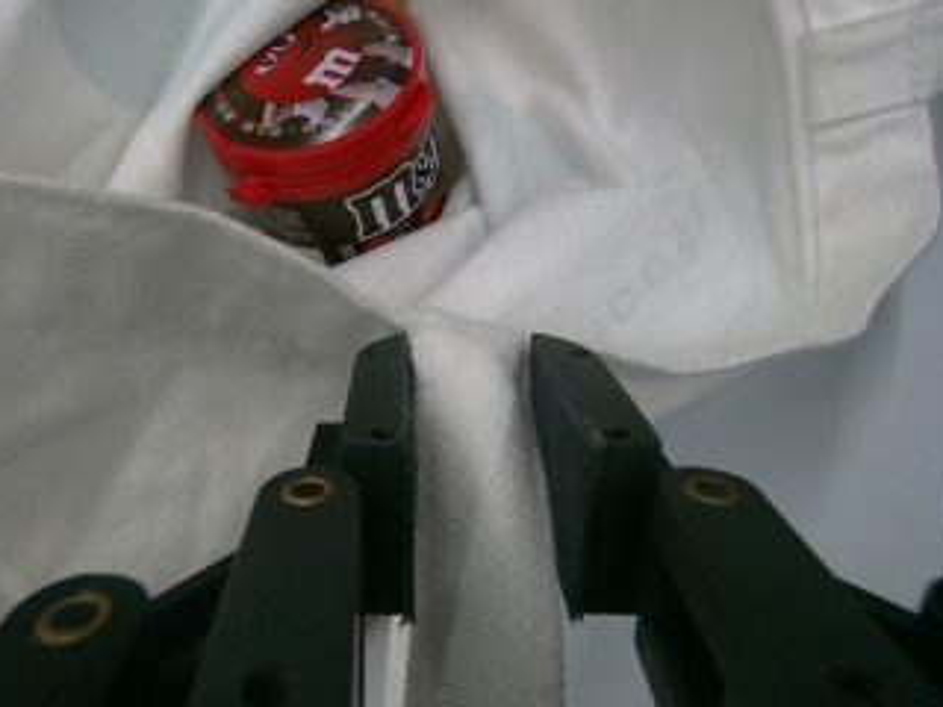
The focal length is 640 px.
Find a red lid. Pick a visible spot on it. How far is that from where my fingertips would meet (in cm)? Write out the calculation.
Where the fingertips would meet: at (461, 395), depth ≈ 11.4 cm
Red lid: at (319, 122), depth ≈ 16.2 cm
Ahead = object depth − fingertip depth = 16.2 − 11.4 = 4.8 cm
Right of the fingertips ≈ -3.2 cm
Down from the fingertips ≈ -6.6 cm
Distance = √(ahead² + right² + down²) = √(4.8² + (-3.2)² + (-6.6)²) = 8.8 cm
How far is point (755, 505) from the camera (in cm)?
6.7
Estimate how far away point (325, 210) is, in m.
0.177
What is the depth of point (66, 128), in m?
0.183
